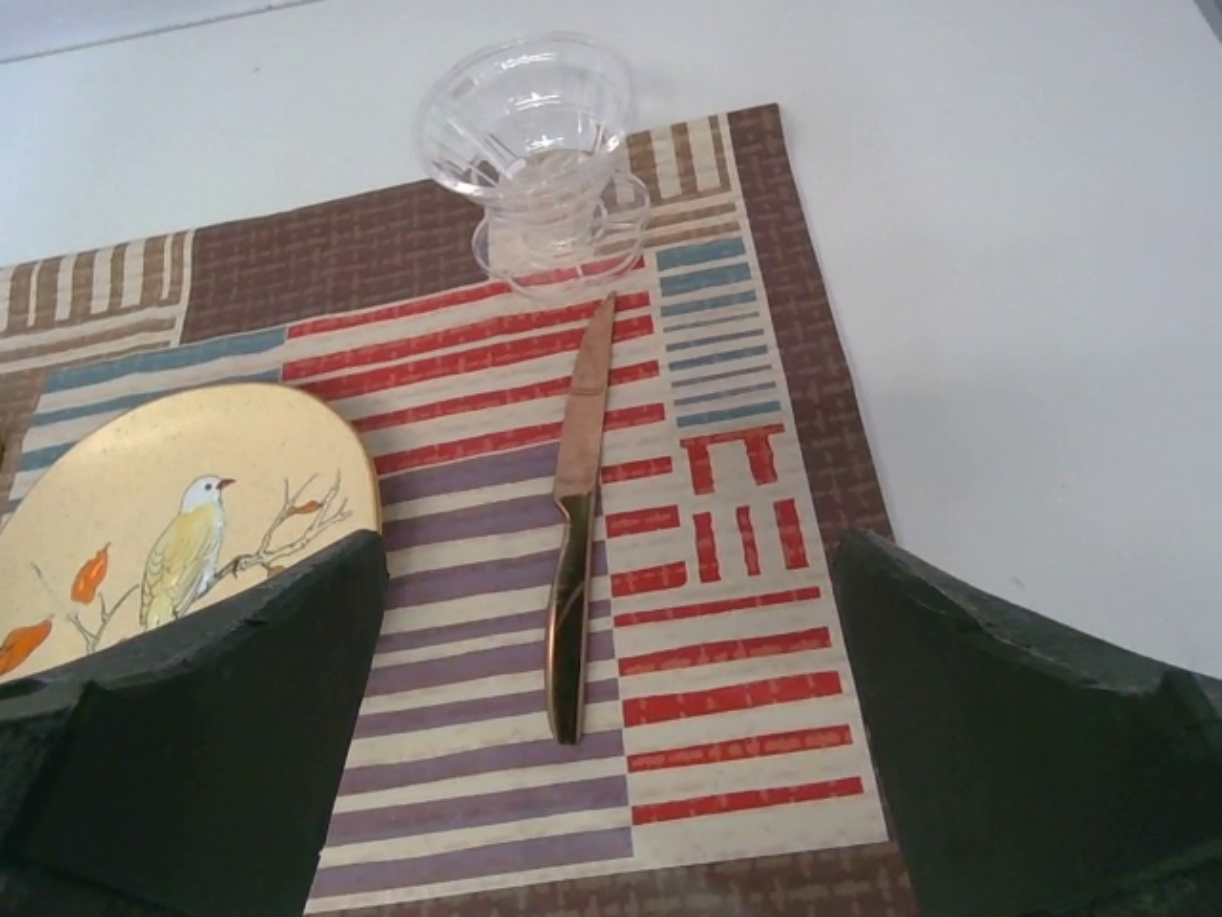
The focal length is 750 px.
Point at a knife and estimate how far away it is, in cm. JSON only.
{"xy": [579, 457], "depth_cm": 34.1}
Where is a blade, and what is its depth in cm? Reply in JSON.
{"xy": [587, 392], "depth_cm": 35.6}
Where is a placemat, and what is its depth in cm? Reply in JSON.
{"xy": [715, 793], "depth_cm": 27.2}
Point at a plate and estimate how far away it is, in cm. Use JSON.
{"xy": [205, 491], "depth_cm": 35.9}
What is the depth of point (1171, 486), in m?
0.294
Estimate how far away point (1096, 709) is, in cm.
6.9
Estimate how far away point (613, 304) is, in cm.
37.7
